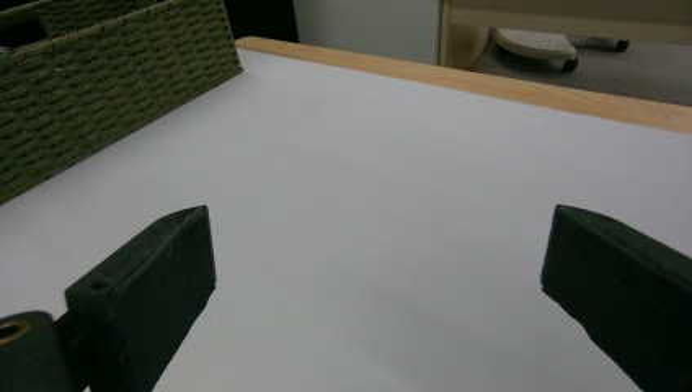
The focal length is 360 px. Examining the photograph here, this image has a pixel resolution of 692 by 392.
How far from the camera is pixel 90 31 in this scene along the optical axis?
0.374m

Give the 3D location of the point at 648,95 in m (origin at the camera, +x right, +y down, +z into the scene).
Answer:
(1.226, -0.404, 1.423)

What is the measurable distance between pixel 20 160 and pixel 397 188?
382 millimetres

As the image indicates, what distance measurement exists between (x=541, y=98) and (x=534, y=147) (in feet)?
0.440

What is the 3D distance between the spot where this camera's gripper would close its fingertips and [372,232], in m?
0.168

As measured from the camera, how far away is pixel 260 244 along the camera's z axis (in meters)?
0.282

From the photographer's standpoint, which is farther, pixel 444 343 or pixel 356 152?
pixel 356 152

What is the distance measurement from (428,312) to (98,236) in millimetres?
287

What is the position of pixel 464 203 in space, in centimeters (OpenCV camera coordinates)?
(9.7, 0.6, 29.0)

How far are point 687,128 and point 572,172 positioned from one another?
0.546 ft

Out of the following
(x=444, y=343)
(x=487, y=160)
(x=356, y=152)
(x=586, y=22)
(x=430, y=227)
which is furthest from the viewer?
(x=586, y=22)

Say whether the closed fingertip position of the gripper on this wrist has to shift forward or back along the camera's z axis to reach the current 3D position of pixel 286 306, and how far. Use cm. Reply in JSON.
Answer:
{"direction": "forward", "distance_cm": 12.7}

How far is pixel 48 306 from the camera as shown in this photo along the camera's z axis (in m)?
0.262

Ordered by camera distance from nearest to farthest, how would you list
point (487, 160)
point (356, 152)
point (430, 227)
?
point (430, 227)
point (487, 160)
point (356, 152)

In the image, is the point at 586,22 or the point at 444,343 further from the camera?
the point at 586,22

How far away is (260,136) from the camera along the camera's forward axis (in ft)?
1.317

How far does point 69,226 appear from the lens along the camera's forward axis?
12.83 inches

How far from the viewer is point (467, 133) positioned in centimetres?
36.1

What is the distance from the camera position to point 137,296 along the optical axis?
0.207 feet

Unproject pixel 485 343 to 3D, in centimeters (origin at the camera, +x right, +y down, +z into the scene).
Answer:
(8.2, 8.6, 20.6)

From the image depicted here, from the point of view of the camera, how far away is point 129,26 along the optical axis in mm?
401

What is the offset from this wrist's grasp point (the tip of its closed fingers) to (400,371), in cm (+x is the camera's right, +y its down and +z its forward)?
(2.3, 9.3, 8.8)

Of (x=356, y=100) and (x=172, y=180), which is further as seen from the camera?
(x=356, y=100)

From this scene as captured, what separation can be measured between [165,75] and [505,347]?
1.549ft

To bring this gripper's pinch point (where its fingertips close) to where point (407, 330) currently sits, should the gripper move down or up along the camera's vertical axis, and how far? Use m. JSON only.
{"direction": "down", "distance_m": 0.076}

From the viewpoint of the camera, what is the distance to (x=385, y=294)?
237mm

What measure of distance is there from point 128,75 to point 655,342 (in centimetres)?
50.0
